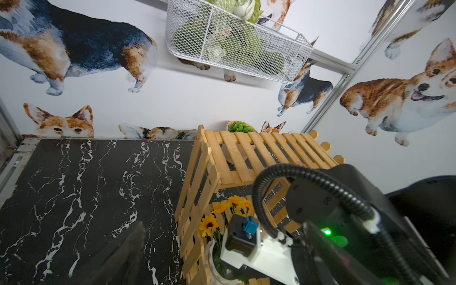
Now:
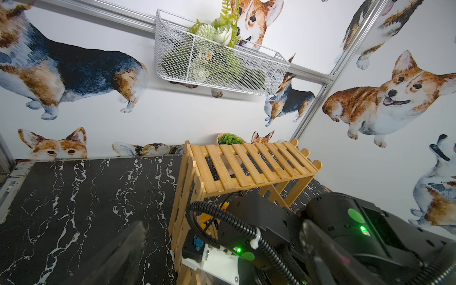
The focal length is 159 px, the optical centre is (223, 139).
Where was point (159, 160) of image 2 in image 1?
[167, 145]
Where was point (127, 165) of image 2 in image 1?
[134, 147]
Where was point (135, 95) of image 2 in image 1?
[144, 73]
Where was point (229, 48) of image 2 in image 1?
[249, 23]
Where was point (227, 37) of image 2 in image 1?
[250, 9]
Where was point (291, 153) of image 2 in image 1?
[310, 145]
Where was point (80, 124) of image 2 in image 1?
[86, 102]
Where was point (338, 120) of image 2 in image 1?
[356, 113]
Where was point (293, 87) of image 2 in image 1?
[311, 75]
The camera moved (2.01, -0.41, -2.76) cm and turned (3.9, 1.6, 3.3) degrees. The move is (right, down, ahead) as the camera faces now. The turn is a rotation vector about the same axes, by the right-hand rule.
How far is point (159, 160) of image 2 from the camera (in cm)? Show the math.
Same point in image 1: (167, 145)
Lens distortion: small
With the camera's turn undone = (167, 145) rotated by (-3.9, -1.6, -3.3) degrees = (162, 159)
Shift in x = 162 - 159 = 3 px, too small to triangulate
Depth ≈ 61.3 cm
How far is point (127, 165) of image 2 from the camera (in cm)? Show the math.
Same point in image 1: (134, 147)
Lens distortion: small
With the camera's turn undone = (134, 147) rotated by (-3.9, -1.6, -3.3) degrees = (128, 163)
Shift in y = 163 - 165 = -2 px, too small to triangulate
Depth ≈ 55.5 cm
